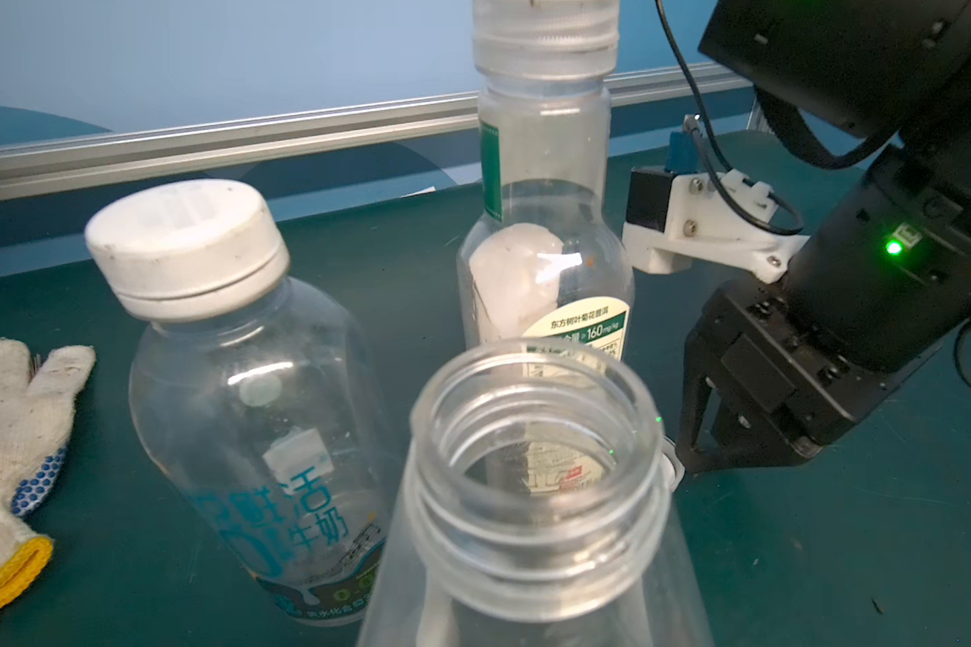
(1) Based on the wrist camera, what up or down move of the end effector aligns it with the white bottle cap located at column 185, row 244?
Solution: 2.5 in up
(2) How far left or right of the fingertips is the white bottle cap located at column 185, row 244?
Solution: 3.1 in left
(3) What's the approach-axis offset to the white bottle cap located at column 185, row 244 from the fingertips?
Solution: about 1.6 in
